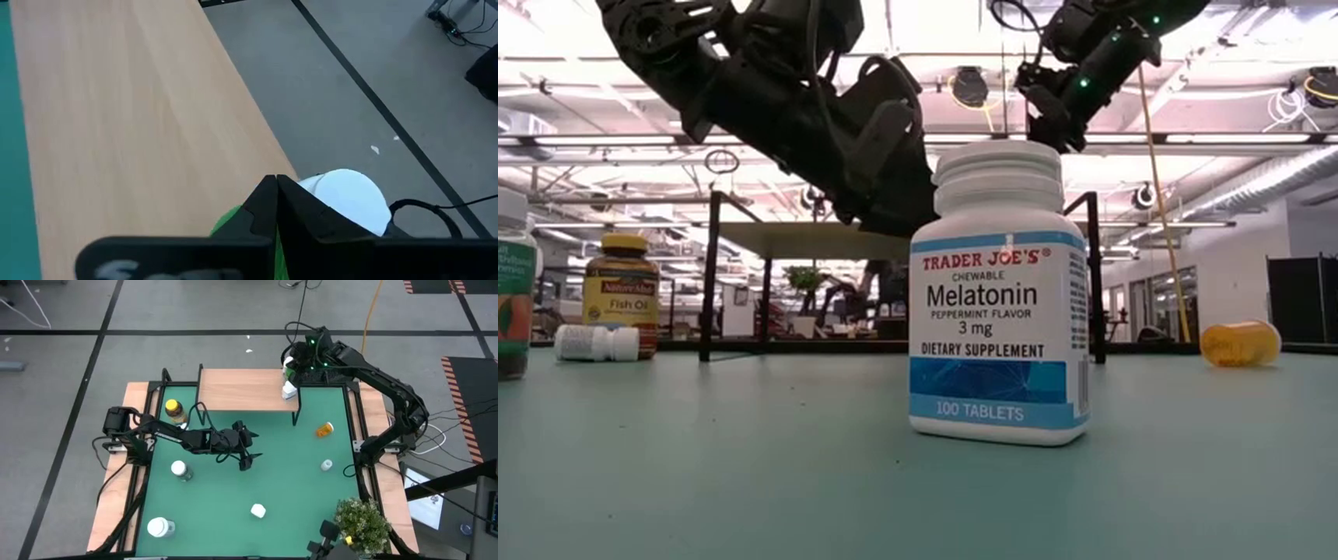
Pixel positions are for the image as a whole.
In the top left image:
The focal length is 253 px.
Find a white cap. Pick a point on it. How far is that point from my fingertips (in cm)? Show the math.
Where the fingertips would meet: at (274, 184), depth: about 10.9 cm
White cap: at (348, 199), depth: about 12.6 cm
Forward = object depth - fingertip depth = 12.6 - 10.9 = 1.7 cm
Right of the fingertips: about 3.9 cm
Down from the fingertips: about 1.0 cm
Straight-line distance = sqrt(forward^2 + right^2 + down^2) = sqrt(1.7^2 + 3.9^2 + 1.0^2) = 4.4 cm
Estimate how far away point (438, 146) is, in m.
1.49
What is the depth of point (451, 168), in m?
1.43
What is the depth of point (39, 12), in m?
0.27
